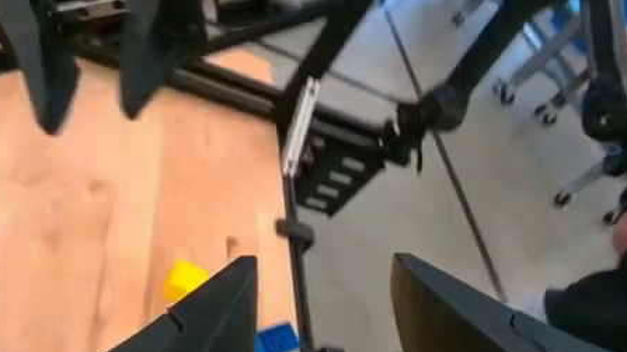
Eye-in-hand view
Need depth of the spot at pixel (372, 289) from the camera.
1.84 m
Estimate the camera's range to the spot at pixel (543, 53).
3.87 m
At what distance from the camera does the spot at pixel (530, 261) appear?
2.63 m
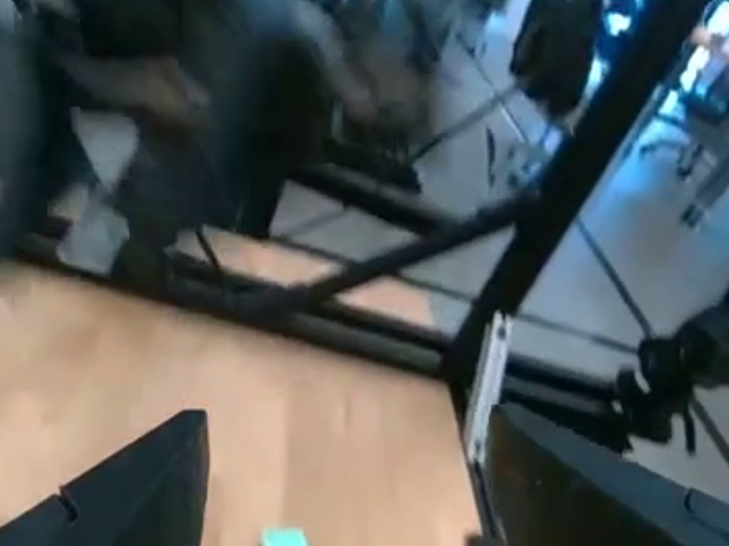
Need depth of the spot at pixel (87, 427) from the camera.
0.51 m
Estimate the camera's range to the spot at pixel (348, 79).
0.21 m
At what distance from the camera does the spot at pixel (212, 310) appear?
0.68 m
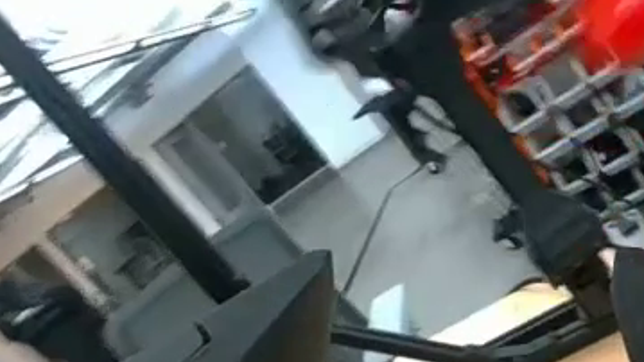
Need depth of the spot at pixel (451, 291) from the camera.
2.75 m
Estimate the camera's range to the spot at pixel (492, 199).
2.98 m
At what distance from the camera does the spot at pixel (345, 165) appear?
5.42 m
